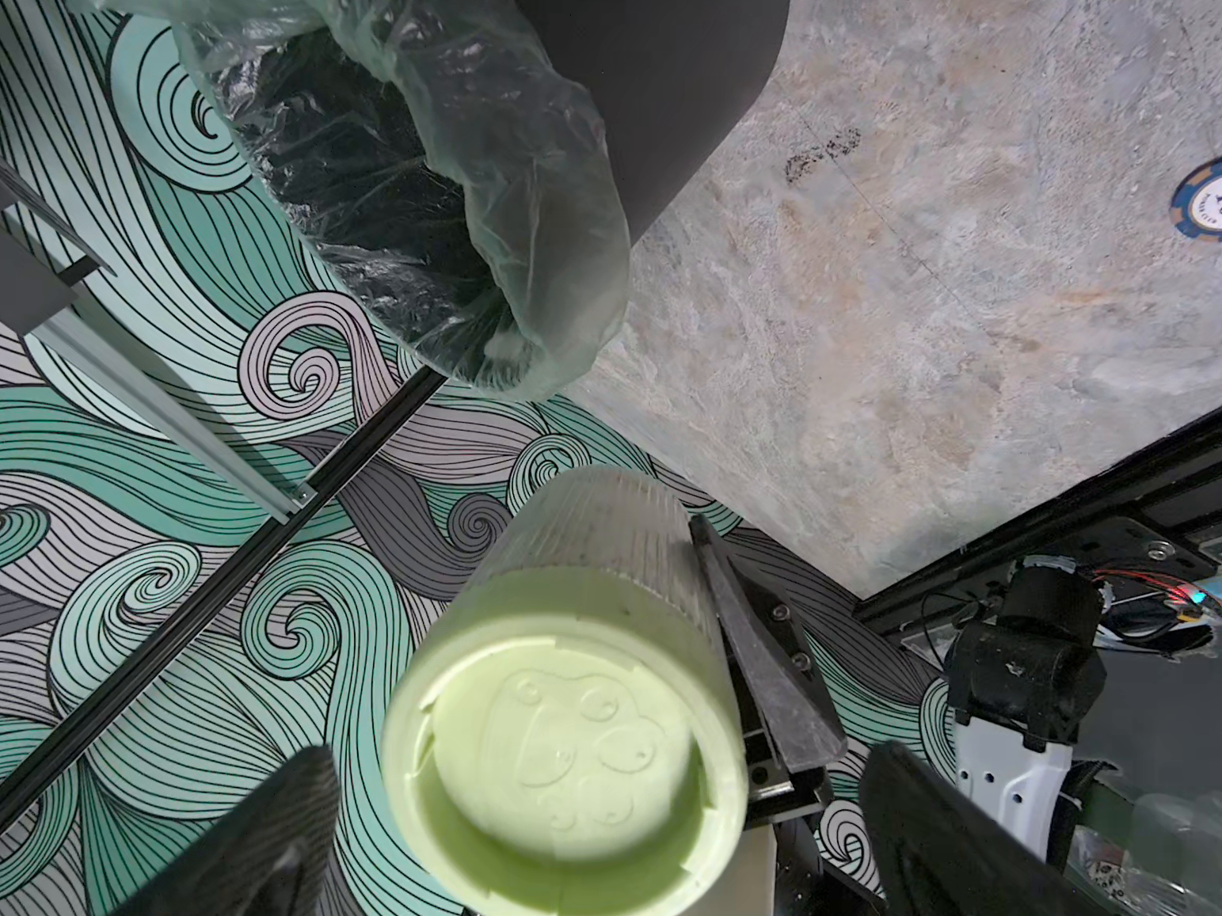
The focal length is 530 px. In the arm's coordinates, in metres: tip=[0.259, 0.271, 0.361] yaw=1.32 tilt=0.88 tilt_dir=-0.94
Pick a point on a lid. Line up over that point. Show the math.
Lid: pixel (565, 772)
Going straight down, the gripper lands at: (661, 666)
Gap right in the picture ~ -0.005 m
Gap up in the picture ~ -0.029 m
Picture right, in the arm's axes = (cos(yaw), sin(yaw)) = (cos(1.32), sin(1.32)) = (0.248, 0.969)
Picture up, in the arm's axes = (-sin(yaw), cos(yaw)) = (-0.969, 0.248)
Move = gap right * picture right + gap up * picture up = -0.005 * (0.248, 0.969) + (-0.029) * (-0.969, 0.248) = (0.027, -0.012) m
Target = tip + move = (0.259, 0.271) + (0.027, -0.012) = (0.286, 0.259) m
Distance to move = sqrt(0.027**2 + (-0.012)**2) = 0.030 m
Lined up before the move (within 0.02 m)? 0.030 >= 0.02, so no
